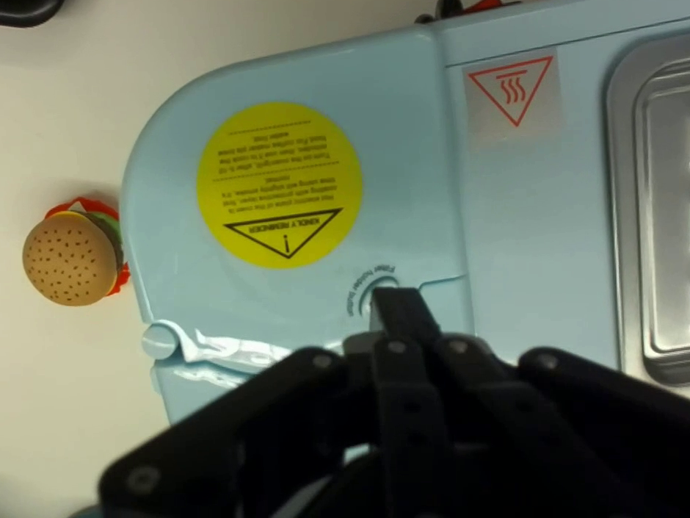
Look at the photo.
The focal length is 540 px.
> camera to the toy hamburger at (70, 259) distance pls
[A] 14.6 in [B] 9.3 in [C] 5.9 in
A
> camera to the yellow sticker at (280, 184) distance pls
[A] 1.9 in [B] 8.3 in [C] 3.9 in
B
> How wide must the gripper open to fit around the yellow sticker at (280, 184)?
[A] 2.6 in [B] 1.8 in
A
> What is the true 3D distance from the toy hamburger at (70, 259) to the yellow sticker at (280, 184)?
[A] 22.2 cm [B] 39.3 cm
A
